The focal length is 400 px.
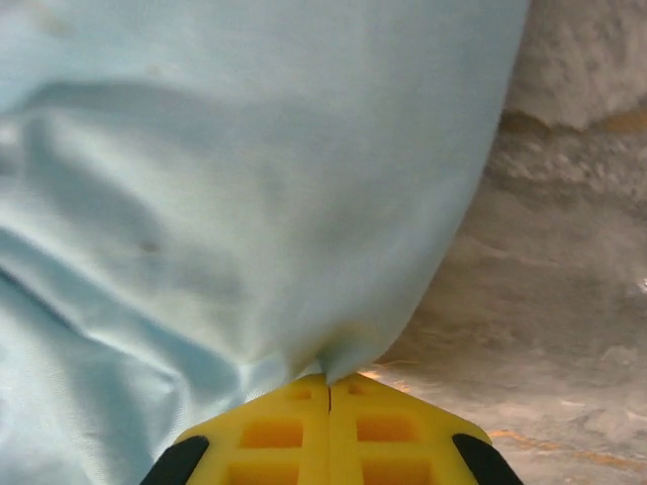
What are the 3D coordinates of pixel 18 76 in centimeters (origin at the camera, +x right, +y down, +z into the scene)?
(-7.2, -3.9, 9.2)

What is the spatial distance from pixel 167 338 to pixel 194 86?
0.217 ft

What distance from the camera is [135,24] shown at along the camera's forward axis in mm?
80

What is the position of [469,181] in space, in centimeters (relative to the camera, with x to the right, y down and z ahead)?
(2.7, -1.1, 7.3)

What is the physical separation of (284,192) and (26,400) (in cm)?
12.2

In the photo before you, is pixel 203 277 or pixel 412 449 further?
pixel 203 277

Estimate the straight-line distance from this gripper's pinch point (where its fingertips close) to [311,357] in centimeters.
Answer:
0.9

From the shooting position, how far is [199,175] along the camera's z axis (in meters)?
0.088

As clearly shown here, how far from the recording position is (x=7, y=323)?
0.384 feet

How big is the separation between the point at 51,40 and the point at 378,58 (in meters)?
0.073

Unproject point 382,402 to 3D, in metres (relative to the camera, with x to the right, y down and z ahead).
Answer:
(0.011, 0.030, 0.075)

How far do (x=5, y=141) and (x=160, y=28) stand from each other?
55 mm

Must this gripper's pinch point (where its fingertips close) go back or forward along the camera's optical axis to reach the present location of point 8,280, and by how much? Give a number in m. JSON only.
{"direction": "forward", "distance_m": 0.022}

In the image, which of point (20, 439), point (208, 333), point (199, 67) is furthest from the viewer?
point (20, 439)

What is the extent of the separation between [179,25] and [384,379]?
92 mm

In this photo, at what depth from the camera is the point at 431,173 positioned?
7.4 centimetres

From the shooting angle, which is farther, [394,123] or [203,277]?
[203,277]

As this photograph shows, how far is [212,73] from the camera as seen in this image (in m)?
0.080

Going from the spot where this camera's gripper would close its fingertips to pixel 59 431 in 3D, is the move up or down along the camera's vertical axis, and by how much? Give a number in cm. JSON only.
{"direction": "down", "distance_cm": 2.8}

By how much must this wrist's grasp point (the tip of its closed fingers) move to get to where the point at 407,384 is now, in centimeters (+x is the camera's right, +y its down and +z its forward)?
(1.9, 0.0, 0.4)

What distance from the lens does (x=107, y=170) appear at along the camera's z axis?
95 mm

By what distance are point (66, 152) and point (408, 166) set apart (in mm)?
83

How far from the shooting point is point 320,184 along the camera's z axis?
8.1 cm

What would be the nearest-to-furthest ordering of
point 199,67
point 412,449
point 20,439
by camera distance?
1. point 412,449
2. point 199,67
3. point 20,439

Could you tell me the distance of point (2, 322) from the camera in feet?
0.385

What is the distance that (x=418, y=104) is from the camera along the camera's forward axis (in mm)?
71
